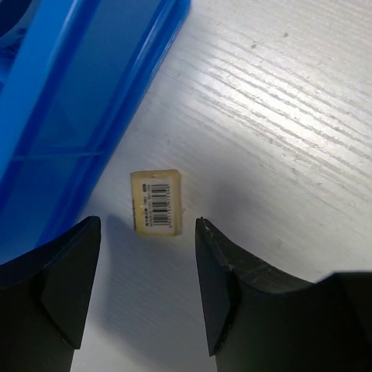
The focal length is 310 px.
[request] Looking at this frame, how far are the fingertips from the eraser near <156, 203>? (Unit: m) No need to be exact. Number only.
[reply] 0.01
